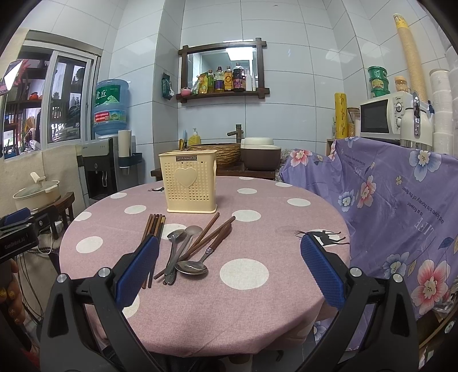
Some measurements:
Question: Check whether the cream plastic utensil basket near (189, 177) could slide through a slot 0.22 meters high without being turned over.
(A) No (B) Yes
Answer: (B)

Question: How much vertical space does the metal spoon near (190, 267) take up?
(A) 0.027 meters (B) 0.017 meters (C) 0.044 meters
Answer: (B)

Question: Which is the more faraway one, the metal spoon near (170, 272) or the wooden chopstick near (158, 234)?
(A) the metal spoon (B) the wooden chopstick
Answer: (B)

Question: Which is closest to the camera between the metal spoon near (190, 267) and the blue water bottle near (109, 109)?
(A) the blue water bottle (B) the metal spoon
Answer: (B)

